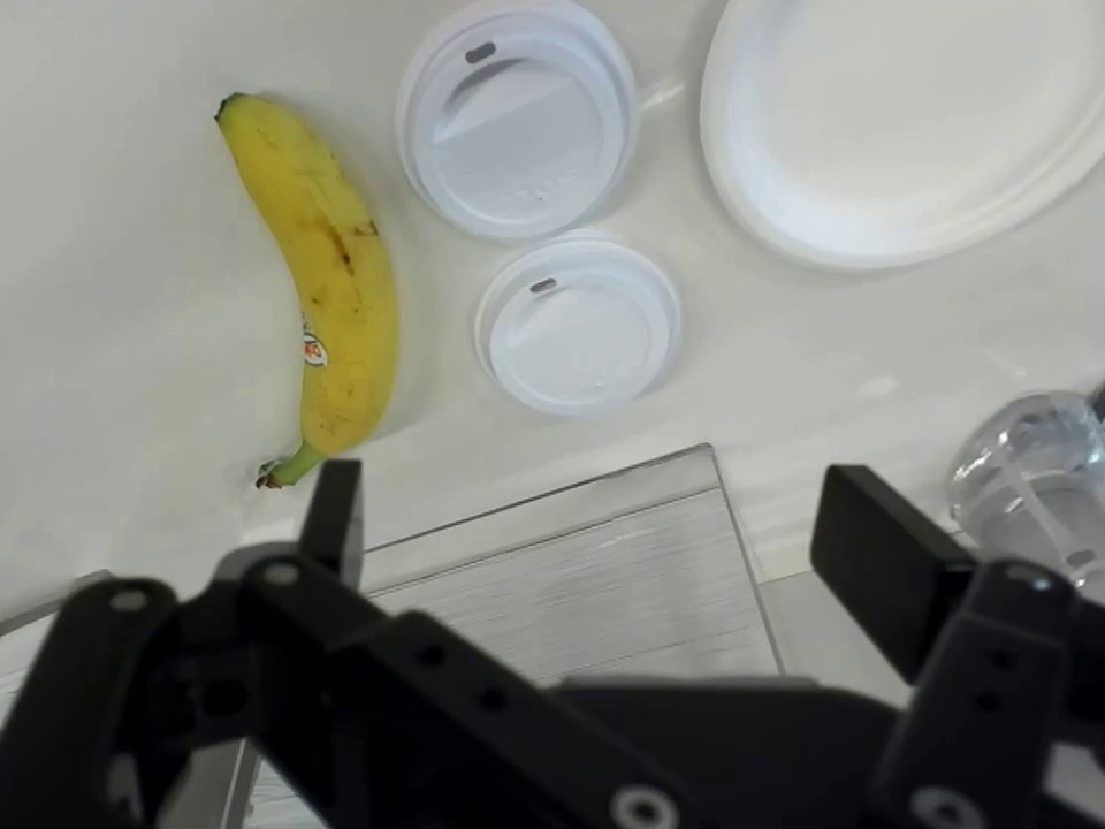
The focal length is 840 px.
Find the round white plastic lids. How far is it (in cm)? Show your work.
Position in the image: (517, 132)
Endpoints: (395, 120), (639, 120)
Size in pixels = 639 - 395 = 244 px
Physical size ~ 8.9 cm
Distance = focal length * physical size / size in pixels = 840 * 8.9 / 244 = 30.6 cm
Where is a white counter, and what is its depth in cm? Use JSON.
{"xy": [77, 253], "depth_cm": 35.9}
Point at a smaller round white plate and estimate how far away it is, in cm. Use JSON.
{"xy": [923, 114], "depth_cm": 30.5}
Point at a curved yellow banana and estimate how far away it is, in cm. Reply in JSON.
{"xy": [342, 276], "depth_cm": 33.0}
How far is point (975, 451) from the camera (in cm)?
39.1
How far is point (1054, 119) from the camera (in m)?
0.30
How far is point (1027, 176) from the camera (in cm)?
31.0
